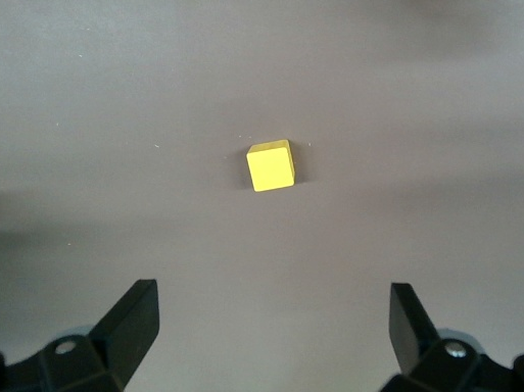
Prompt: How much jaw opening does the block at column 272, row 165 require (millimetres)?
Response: 55 mm, roughly.

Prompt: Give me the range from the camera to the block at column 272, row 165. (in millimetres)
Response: Somewhere near 475 mm.

